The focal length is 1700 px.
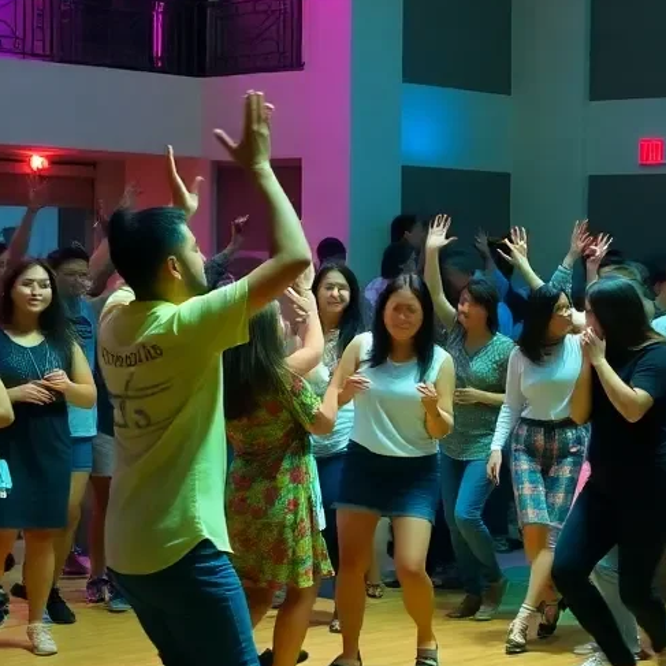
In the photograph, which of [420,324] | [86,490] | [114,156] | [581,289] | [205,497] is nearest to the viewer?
[205,497]

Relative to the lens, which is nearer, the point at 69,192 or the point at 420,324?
the point at 420,324

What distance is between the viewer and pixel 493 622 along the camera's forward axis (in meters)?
7.89

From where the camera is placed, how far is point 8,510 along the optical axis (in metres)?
6.98

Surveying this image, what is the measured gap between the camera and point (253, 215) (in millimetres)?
14776

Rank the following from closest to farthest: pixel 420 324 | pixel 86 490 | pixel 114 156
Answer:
pixel 420 324
pixel 86 490
pixel 114 156

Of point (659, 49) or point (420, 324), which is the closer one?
point (420, 324)

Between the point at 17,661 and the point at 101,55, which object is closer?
the point at 17,661

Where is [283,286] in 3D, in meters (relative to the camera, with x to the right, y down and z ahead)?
(-0.11, -0.10, 3.86)

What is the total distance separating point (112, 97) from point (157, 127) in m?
0.50

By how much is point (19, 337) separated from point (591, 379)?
99.3 inches

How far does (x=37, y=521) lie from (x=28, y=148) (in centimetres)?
780

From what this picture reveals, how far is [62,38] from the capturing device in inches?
581

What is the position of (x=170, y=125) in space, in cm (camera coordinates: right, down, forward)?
(-133, -170, 1413)

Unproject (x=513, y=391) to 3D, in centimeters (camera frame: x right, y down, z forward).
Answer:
(79, 26, 744)

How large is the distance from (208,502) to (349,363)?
9.09 ft

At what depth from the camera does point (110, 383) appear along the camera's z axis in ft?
13.5

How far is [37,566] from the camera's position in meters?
7.22

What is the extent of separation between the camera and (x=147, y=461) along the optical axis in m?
4.05

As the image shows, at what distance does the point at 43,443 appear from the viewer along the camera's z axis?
7138 millimetres

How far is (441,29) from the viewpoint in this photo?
1376 centimetres

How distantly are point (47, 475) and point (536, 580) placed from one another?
212 centimetres

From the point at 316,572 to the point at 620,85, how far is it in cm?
875
